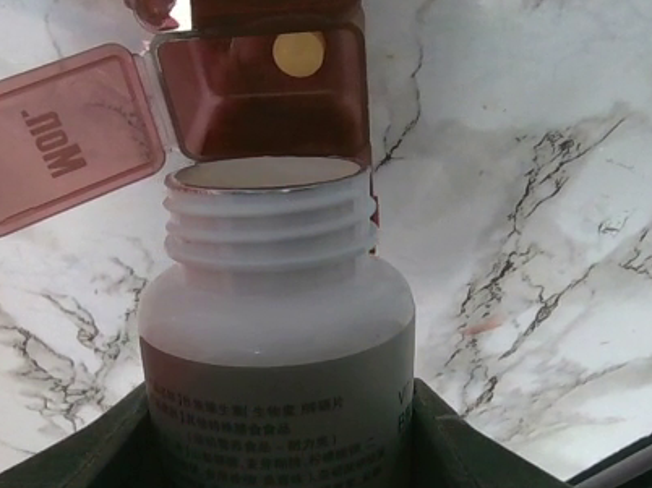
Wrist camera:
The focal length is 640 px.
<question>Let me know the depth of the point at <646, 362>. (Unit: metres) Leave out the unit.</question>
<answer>0.202</answer>
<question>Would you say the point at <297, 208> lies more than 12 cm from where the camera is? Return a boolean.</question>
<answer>False</answer>
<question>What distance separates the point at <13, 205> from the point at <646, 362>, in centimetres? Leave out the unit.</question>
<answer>18.8</answer>
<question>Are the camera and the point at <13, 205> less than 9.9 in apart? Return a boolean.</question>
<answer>True</answer>
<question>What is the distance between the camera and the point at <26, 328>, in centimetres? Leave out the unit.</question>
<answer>21.0</answer>
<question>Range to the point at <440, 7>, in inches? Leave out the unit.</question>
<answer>5.1</answer>
